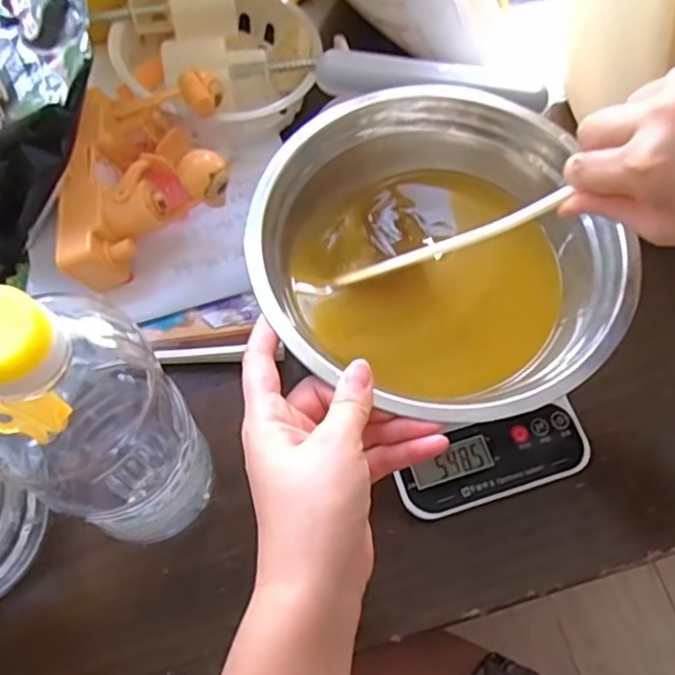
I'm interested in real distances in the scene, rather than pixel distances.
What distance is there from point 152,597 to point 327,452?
0.19 m

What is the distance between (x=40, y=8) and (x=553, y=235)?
36.6 centimetres

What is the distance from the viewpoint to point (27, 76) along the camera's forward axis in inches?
15.89

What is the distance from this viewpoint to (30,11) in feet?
1.31

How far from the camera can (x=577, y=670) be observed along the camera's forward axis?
767 millimetres

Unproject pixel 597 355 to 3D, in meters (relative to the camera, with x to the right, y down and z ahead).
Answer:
(0.147, 0.010, 0.358)

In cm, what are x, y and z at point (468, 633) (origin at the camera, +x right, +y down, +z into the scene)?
(16.2, 36.7, 78.7)

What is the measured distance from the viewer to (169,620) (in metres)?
0.40

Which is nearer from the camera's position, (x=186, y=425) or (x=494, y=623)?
(x=186, y=425)

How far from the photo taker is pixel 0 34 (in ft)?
1.37

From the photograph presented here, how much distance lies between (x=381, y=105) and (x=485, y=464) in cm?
25.4

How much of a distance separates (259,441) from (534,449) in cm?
21.0

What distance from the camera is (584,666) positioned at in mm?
768

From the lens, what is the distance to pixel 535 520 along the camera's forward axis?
0.42 metres

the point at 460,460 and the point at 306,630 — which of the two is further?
the point at 460,460

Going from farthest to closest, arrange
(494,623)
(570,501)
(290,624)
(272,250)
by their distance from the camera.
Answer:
(494,623), (570,501), (272,250), (290,624)

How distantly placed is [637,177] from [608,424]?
223 millimetres

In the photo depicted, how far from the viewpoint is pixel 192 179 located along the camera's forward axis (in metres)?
0.41

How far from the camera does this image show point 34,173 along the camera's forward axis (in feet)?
1.40

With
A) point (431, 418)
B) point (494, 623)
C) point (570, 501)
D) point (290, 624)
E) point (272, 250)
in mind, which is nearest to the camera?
point (290, 624)

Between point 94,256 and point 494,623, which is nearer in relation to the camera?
point 94,256

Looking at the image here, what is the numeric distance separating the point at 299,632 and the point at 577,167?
0.857 ft

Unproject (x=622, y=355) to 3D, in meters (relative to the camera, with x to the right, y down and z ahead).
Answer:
(0.210, 0.013, 0.467)
